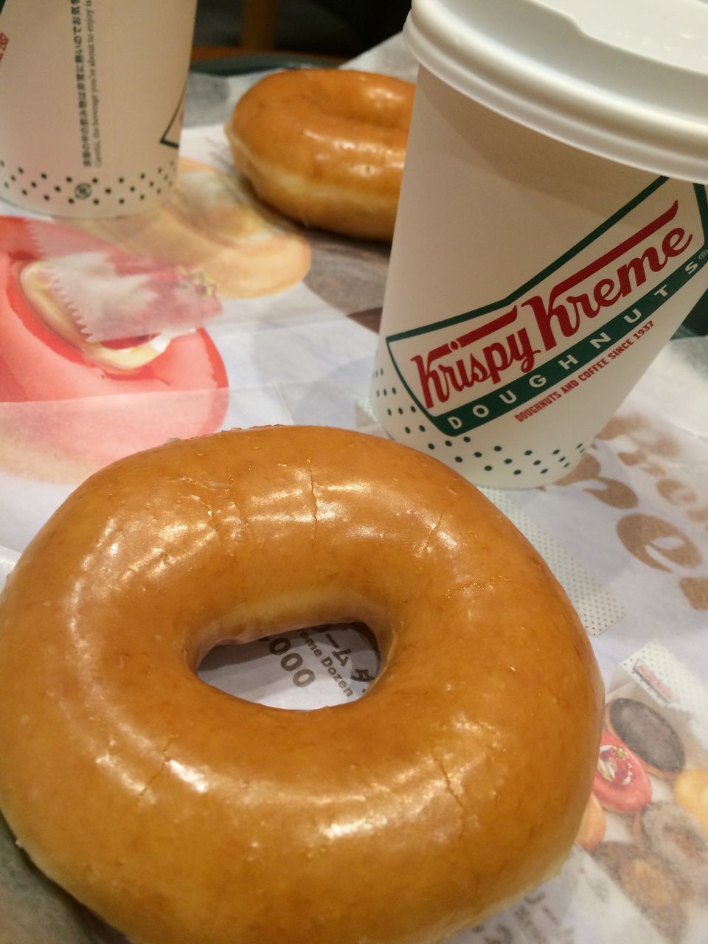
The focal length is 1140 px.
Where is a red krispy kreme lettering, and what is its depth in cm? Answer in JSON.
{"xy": [549, 316], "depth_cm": 28.8}
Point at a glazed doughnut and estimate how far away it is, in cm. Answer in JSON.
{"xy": [326, 147], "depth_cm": 41.7}
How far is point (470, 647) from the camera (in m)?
0.250
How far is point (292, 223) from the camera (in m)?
0.445
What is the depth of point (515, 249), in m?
0.280
